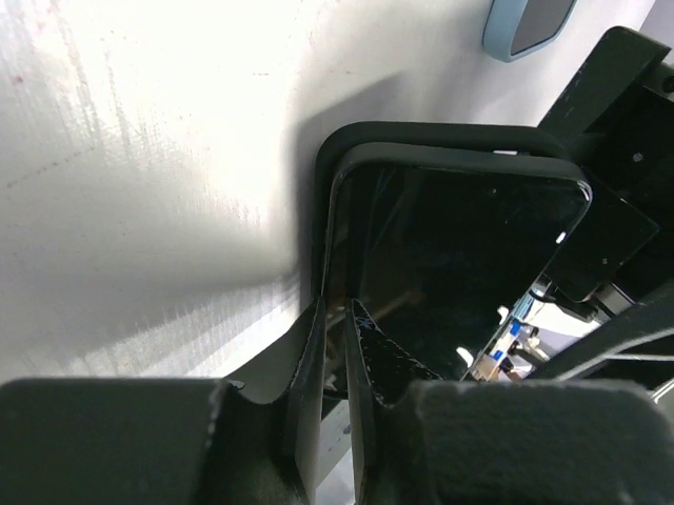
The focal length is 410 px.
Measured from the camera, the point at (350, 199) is 11.4 cm away.
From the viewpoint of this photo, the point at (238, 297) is 12.4 cm away.
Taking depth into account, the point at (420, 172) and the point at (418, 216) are 1.6 cm apart.
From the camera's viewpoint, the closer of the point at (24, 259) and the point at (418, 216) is the point at (24, 259).
